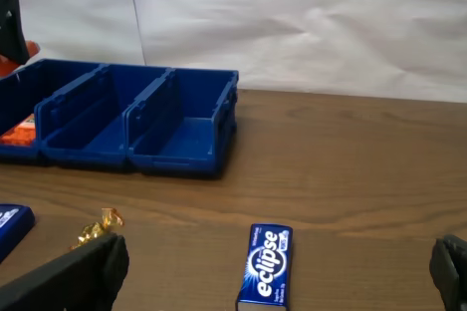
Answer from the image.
the dark blue mint box near (263, 294) camera distance (centimeters) ... 24
TCP centering move for the dark blue mint box near (263, 294) (centimeters; positive means left and up) ... (2, -15)
